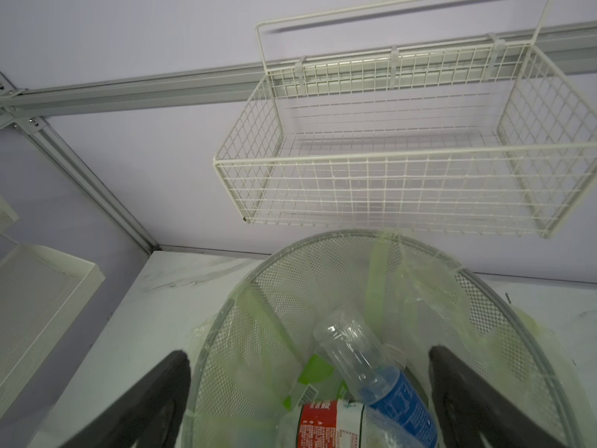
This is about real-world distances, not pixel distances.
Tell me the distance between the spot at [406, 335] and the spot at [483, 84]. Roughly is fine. Approximately 28 centimeters
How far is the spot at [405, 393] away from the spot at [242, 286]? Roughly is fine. Approximately 22 centimeters
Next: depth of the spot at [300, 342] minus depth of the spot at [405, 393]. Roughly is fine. Approximately 6 centimeters
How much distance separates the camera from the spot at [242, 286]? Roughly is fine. Approximately 25 centimeters
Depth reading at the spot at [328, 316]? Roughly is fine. Approximately 35 centimeters
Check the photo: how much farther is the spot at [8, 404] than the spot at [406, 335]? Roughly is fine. Approximately 7 centimeters
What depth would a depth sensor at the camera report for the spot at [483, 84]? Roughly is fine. Approximately 27 centimeters
